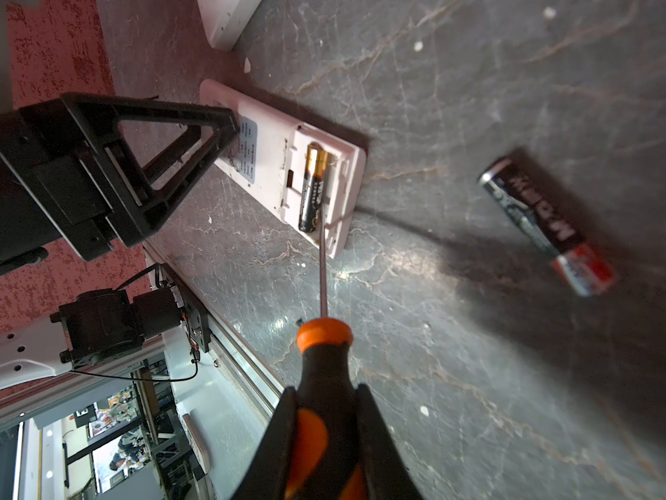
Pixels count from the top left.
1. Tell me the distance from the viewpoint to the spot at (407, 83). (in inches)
~4.3 in.
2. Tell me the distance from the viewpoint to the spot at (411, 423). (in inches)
~5.9 in.
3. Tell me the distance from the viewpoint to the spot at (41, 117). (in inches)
~4.7 in.
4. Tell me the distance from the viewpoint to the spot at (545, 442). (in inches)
~4.1 in.
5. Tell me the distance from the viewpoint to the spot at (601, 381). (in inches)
~3.5 in.
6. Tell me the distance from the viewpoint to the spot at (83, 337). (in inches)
~13.1 in.
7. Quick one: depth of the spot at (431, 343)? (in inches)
~5.1 in.
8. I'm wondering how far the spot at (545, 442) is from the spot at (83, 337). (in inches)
~17.6 in.
